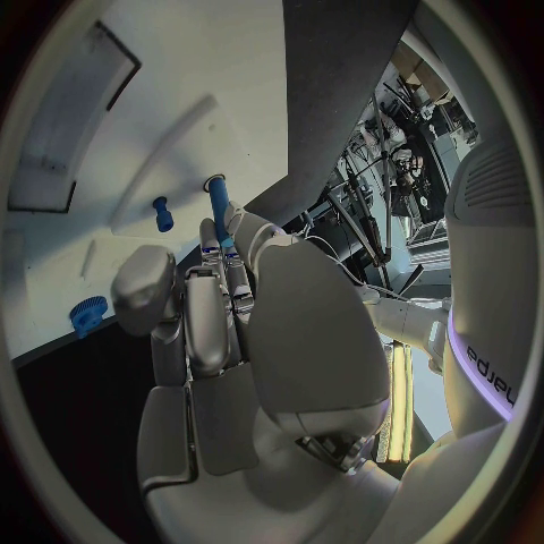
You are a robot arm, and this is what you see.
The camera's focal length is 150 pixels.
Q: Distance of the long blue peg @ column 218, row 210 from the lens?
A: Close to 4.8 in.
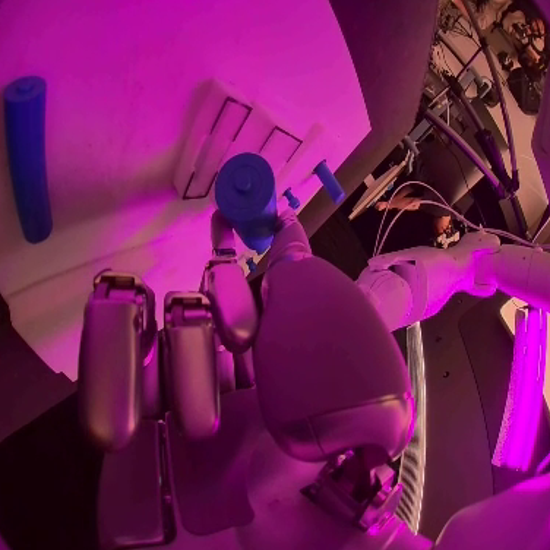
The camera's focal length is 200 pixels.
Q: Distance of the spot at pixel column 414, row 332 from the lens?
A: Close to 101.9 in.
